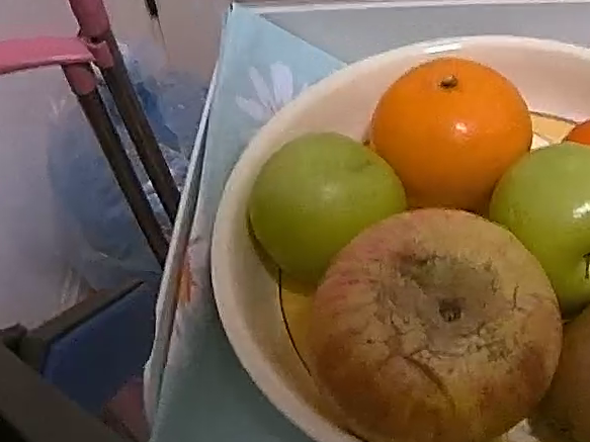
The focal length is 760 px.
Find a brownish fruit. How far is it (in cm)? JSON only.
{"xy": [436, 329], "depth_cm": 19.0}
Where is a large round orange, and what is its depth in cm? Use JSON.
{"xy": [453, 122], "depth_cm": 27.0}
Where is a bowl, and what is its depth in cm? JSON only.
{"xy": [566, 82], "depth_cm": 32.3}
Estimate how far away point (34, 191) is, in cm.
102.2
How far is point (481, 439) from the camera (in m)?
0.188
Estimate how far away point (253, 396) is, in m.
0.238
